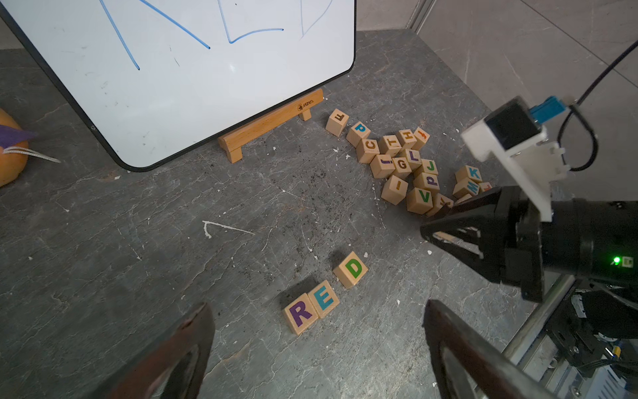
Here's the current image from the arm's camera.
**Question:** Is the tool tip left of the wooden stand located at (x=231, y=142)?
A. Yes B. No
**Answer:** B

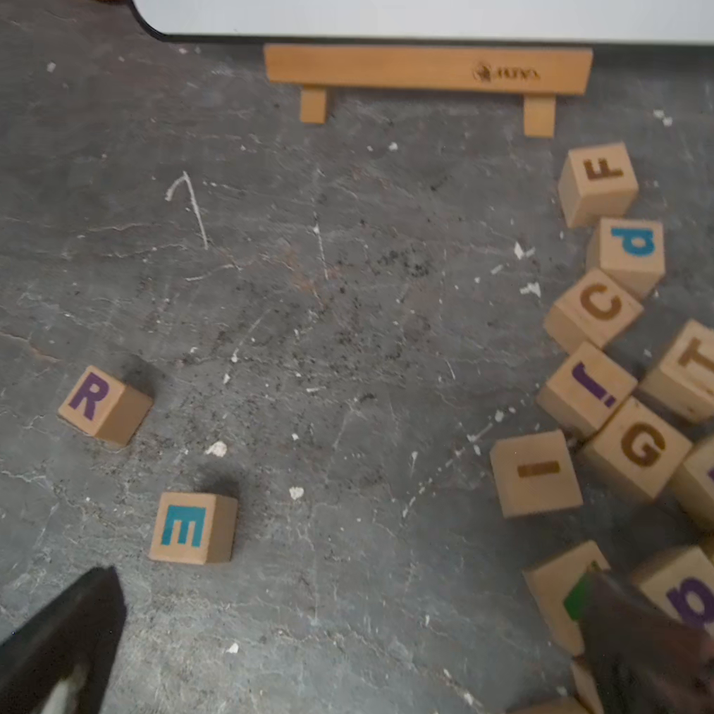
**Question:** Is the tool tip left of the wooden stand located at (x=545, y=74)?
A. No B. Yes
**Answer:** B

